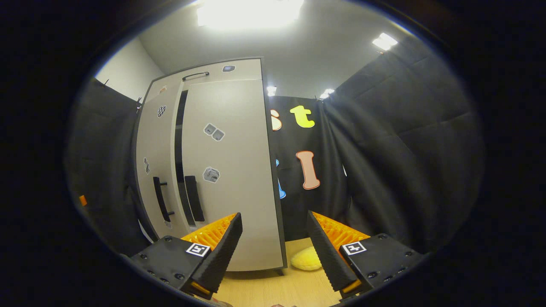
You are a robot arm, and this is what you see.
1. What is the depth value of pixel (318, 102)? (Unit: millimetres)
Its depth is about 1283mm.
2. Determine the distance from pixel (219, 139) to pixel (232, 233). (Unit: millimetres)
Looks like 291mm.
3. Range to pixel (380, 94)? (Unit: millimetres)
Somewhere near 582mm.
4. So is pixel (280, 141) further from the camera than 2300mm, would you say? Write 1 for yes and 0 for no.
0
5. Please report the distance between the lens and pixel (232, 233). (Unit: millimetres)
Its depth is about 107mm.
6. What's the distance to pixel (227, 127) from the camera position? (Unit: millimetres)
Pixel (227, 127) sits about 349mm away.
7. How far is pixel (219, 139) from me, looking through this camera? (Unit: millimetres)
Approximately 342mm.
